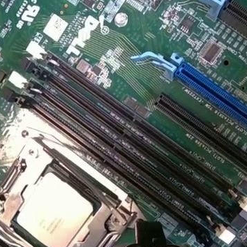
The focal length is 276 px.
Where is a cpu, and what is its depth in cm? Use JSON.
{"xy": [54, 211], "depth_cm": 17.4}
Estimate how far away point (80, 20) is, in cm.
16.7
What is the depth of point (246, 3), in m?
0.151
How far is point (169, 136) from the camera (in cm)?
16.6
